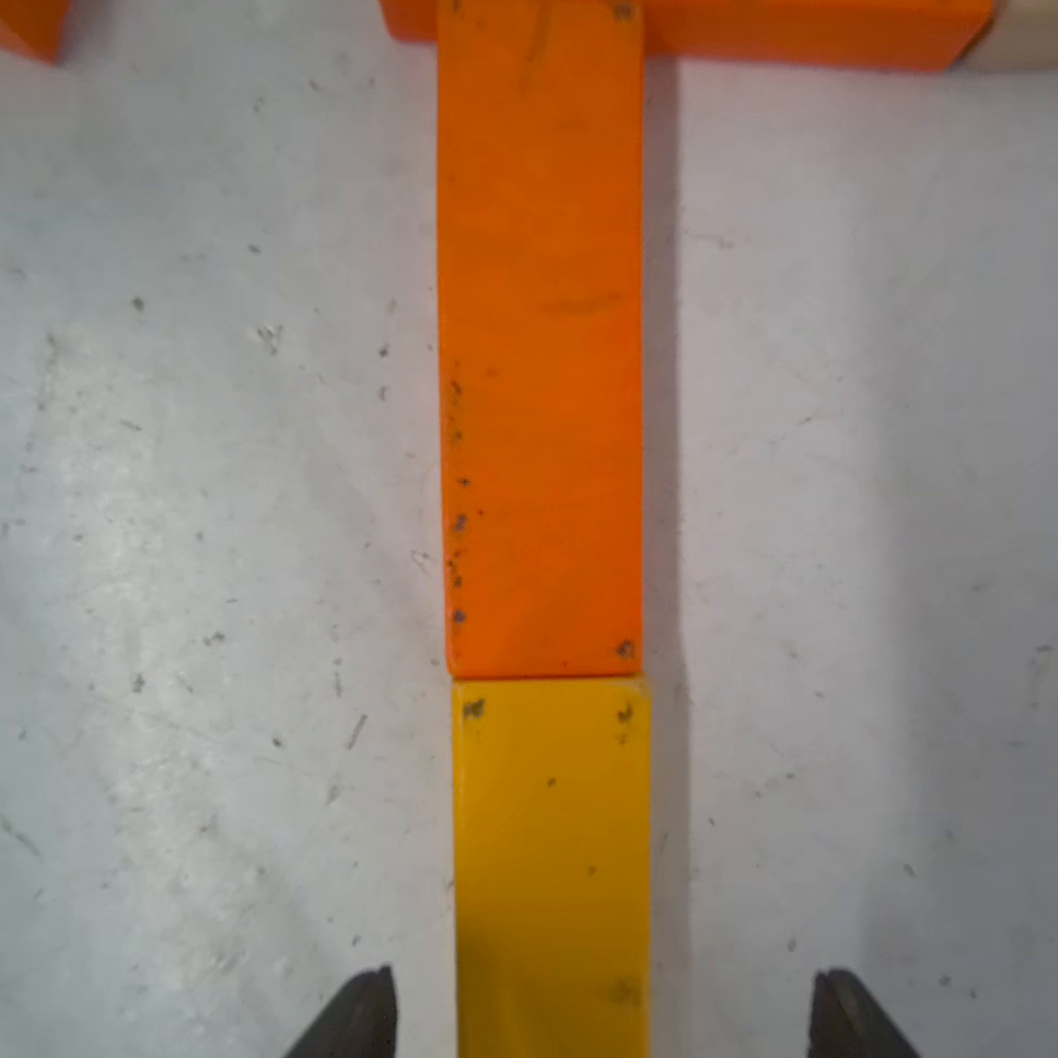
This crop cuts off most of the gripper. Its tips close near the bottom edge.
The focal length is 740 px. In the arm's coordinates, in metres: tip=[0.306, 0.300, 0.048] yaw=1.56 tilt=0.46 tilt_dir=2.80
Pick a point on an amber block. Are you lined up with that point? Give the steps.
Amber block: at (553, 936)
Where the gripper would land: (588, 956)
Gap right in the image ~ -0.005 m
Gap up in the image ~ 0.003 m
Image right, in the arm's axes = (cos(yaw), sin(yaw)) = (cos(1.56), sin(1.56)) = (0.011, 1.000)
Image up, in the arm's axes = (-sin(yaw), cos(yaw)) = (-1.000, 0.011)
Move = gap right * image right + gap up * image up = -0.005 * (0.011, 1.000) + 0.003 * (-1.000, 0.011) = (-0.003, -0.005) m
Goal = tip + move = (0.306, 0.300) + (-0.003, -0.005) = (0.303, 0.295) m
Length of the move = sqrt((-0.003)**2 + (-0.005)**2) = 0.006 m
Lined up (within 0.02 m)? 0.006 < 0.02, so yes
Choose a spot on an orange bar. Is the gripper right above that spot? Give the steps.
Orange bar: at (545, 324)
Where the gripper would land: (588, 956)
Gap right in the image ~ -0.008 m
Gap up in the image ~ 0.086 m
Image right, in the arm's axes = (cos(yaw), sin(yaw)) = (cos(1.56), sin(1.56)) = (0.011, 1.000)
Image up, in the arm's axes = (-sin(yaw), cos(yaw)) = (-1.000, 0.011)
Move = gap right * image right + gap up * image up = -0.008 * (0.011, 1.000) + 0.086 * (-1.000, 0.011) = (-0.086, -0.007) m
Goal = tip + move = (0.306, 0.300) + (-0.086, -0.007) = (0.220, 0.293) m
Length of the move = sqrt((-0.086)**2 + (-0.007)**2) = 0.086 m
Lined up (within 0.02 m)? 0.086 >= 0.02, so no
